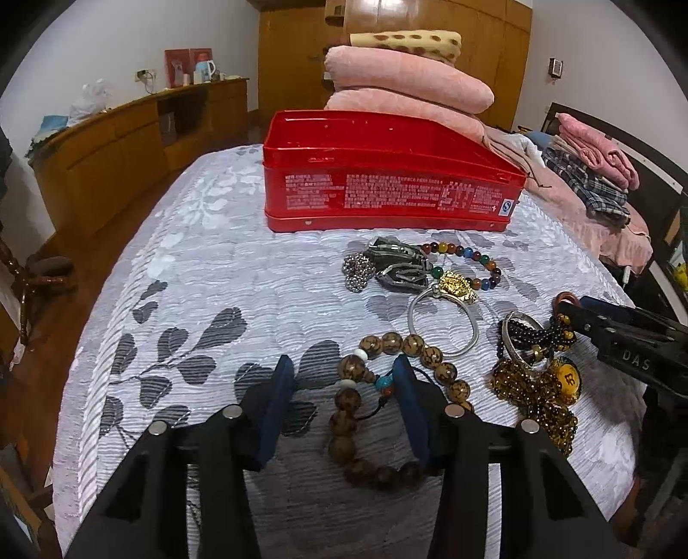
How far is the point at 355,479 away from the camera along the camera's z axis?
3.45 inches

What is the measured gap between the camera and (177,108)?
4.346 feet

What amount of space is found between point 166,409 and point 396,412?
110 millimetres

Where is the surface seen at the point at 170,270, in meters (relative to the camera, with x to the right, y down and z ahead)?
(-0.125, -0.016, 0.162)

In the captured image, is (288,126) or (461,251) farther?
(288,126)

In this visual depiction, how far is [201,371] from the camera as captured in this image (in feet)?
0.38

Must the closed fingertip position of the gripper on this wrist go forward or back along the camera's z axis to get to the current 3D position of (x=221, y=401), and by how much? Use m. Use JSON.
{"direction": "back", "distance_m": 0.024}

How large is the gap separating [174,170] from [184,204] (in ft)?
5.64

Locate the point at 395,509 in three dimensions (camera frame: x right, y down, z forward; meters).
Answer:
(0.021, 0.088, 0.079)

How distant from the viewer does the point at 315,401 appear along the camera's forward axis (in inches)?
4.43

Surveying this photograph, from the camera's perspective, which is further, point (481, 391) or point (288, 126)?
point (288, 126)

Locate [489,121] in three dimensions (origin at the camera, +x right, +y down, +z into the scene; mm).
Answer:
(1849, -2182, 2457)

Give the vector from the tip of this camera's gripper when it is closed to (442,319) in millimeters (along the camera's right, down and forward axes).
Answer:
(60, -19, 22)

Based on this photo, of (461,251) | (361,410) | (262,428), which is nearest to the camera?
(262,428)

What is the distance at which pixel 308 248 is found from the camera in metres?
0.19

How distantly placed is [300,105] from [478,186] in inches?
152.48

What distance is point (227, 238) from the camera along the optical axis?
0.628 ft

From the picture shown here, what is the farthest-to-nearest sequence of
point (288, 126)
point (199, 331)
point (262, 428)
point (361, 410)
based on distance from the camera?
point (288, 126) → point (199, 331) → point (361, 410) → point (262, 428)

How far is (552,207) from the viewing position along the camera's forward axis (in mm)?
725

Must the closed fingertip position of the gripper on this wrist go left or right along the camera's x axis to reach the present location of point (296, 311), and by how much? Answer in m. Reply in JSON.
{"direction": "left", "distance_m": 0.027}

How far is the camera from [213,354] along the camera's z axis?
12.3 cm

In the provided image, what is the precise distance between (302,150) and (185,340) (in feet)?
0.45

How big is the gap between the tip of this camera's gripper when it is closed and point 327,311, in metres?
0.03

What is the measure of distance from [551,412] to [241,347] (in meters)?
0.17

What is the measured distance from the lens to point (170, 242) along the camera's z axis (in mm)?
184

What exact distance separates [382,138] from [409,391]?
15.13 inches

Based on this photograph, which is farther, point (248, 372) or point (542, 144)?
point (542, 144)
